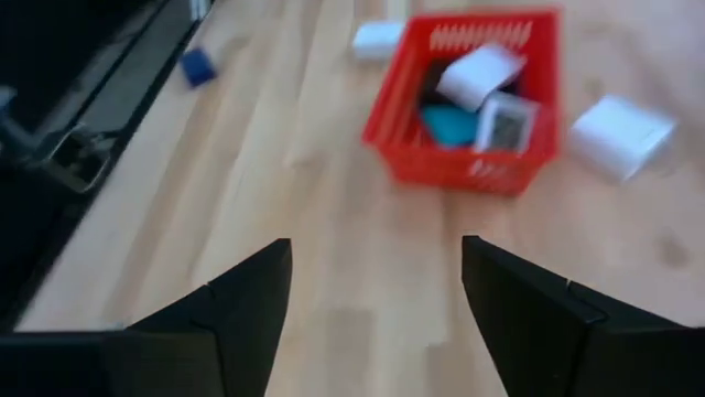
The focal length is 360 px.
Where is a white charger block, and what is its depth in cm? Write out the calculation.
Pixel: (620, 132)
Edge pixels: (599, 167), (637, 106)
Apparent size = sqrt((637 - 599)**2 + (167 - 106)**2) = 72 px
True size ~ 4.6 cm
Distance = focal length * true size / apparent size = 360 * 4.6 / 72 = 23.0 cm
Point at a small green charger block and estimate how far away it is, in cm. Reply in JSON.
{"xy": [452, 122], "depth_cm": 27.0}
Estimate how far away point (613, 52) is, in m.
0.307
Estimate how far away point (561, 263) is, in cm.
21.3
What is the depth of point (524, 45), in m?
0.287
